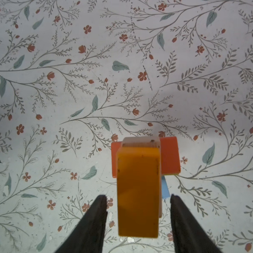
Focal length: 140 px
Right now, the orange block near [138, 186] is 2 cm from the gripper tips.
